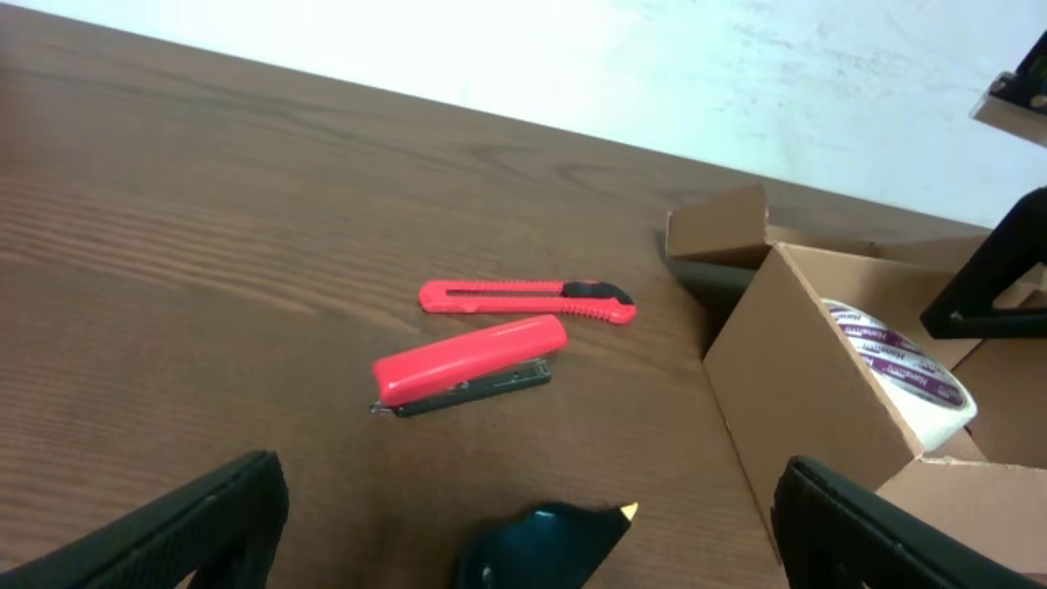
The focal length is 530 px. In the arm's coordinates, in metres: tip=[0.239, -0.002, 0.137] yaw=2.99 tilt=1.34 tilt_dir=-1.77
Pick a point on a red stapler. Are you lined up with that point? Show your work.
Red stapler: pixel (470, 355)
Going straight down, the gripper lands: below the image
Error right in the image ≈ -0.006 m
Error up in the image ≈ 0.137 m
Image right, in the arm's axes = (cos(yaw), sin(yaw)) = (cos(2.99), sin(2.99)) = (-0.989, 0.151)
Image up, in the arm's axes = (-sin(yaw), cos(yaw)) = (-0.151, -0.989)
Move = error right · image right + error up · image up = -0.006 · (-0.989, 0.151) + 0.137 · (-0.151, -0.989) = (-0.015, -0.136) m
New position = tip + move = (0.239, -0.002) + (-0.015, -0.136) = (0.224, -0.138) m
Length of the move = √((-0.015)² + (-0.136)²) = 0.137 m
Lined up (within 0.02 m)? 0.137 ≥ 0.02, so no
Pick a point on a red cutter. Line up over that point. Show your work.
Red cutter: pixel (524, 295)
Going straight down, the gripper lands: below the image
Error right in the image ≈ 0.027 m
Error up in the image ≈ 0.226 m
Image right, in the arm's axes = (cos(yaw), sin(yaw)) = (cos(2.99), sin(2.99)) = (-0.989, 0.151)
Image up, in the arm's axes = (-sin(yaw), cos(yaw)) = (-0.151, -0.989)
Move = error right · image right + error up · image up = 0.027 · (-0.989, 0.151) + 0.226 · (-0.151, -0.989) = (-0.061, -0.219) m
New position = tip + move = (0.239, -0.002) + (-0.061, -0.219) = (0.178, -0.221) m
Length of the move = √((-0.061)² + (-0.219)²) = 0.227 m
Lined up before the move (within 0.02 m)? 0.227 ≥ 0.02, so no
